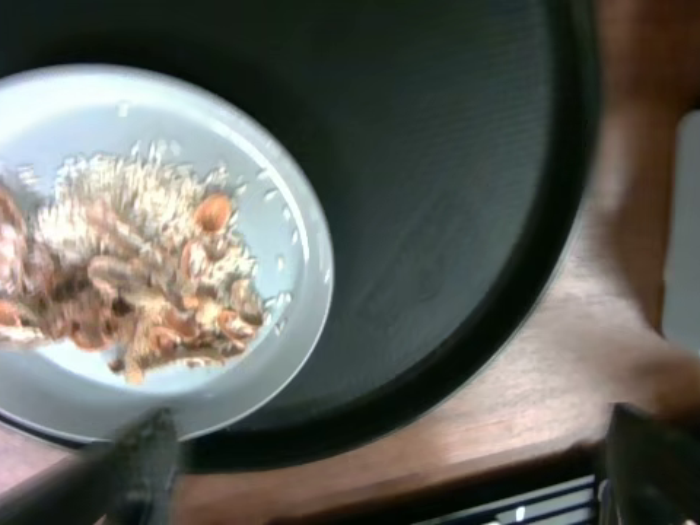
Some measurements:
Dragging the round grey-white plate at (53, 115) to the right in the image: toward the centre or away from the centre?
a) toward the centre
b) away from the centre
a
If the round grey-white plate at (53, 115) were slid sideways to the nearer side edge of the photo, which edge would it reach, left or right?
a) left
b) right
a
